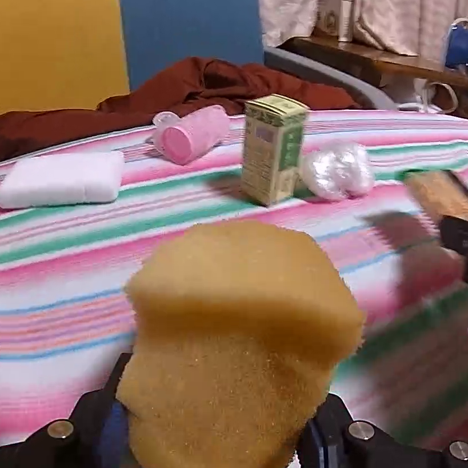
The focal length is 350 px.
Prompt: What's nearer the camera in this picture, the yellow sponge or the packet?
Response: The yellow sponge is nearer.

Prompt: Depth reading at the pink roller?
Response: Close to 273 mm.

Prompt: would the green box be more than 100 mm across
True or false?
Response: False.

Prompt: How far is the striped tablecloth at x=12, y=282 from me, looking through this camera?
Response: Depth: 183 mm.

Prompt: In the actual world, the green box at x=275, y=150 is how far from the packet at x=446, y=202?
Response: Best guess: 115 mm.

